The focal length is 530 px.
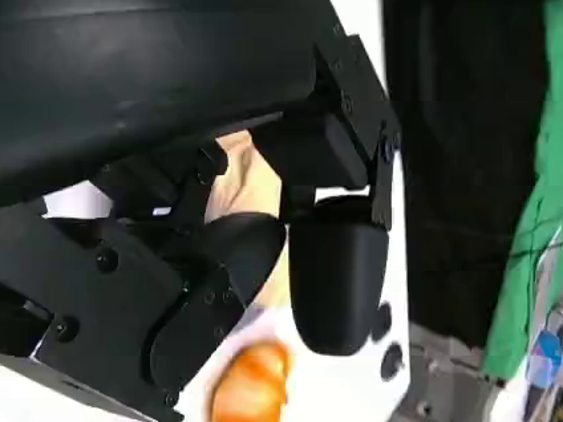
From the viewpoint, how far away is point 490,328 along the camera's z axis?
0.995 m

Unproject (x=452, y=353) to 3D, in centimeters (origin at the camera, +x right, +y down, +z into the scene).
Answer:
(36.3, 30.5, 107.8)

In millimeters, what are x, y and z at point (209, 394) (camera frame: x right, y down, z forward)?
(-61, 158, 448)

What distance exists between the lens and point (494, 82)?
0.847 meters

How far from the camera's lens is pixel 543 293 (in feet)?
3.587

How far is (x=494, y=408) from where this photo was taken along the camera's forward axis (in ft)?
3.652

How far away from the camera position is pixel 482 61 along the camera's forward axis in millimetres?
848

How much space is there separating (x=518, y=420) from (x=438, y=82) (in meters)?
1.005

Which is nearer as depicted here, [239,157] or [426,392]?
[239,157]

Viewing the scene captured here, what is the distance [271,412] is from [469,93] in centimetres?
65.7

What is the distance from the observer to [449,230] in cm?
98.2

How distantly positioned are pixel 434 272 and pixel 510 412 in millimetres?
515

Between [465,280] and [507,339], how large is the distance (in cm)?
14.3

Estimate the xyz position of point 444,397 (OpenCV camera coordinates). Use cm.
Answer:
(92.9, 107.2, 288.7)

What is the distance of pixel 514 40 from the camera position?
808 mm

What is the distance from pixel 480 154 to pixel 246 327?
60.7 centimetres

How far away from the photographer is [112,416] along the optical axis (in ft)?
1.220

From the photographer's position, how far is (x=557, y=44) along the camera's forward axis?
79.3cm

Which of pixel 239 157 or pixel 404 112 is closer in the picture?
pixel 239 157

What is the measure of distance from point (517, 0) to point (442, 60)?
14.9 cm

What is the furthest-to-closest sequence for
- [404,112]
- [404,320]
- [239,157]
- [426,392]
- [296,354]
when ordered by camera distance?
[426,392] → [404,112] → [404,320] → [296,354] → [239,157]

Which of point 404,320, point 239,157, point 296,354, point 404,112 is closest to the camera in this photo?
point 239,157
